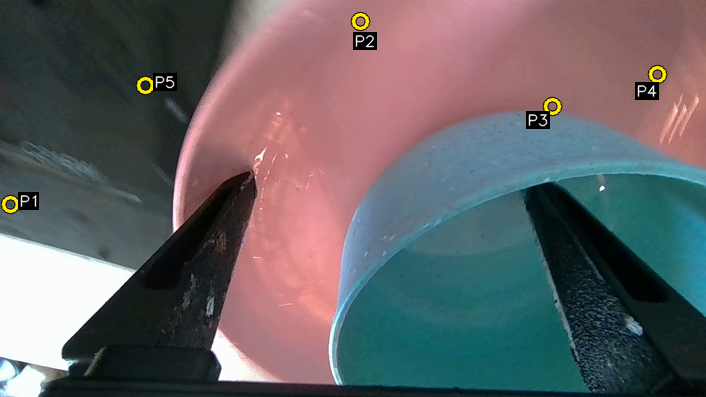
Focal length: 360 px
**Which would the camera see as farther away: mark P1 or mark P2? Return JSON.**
{"estimate": "mark P1"}

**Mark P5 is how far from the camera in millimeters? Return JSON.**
{"estimate_mm": 113}

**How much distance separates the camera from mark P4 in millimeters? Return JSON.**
{"estimate_mm": 123}

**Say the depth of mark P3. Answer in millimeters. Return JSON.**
{"estimate_mm": 128}

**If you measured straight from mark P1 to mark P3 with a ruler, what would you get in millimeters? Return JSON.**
{"estimate_mm": 216}

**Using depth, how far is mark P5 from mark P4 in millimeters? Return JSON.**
{"estimate_mm": 172}

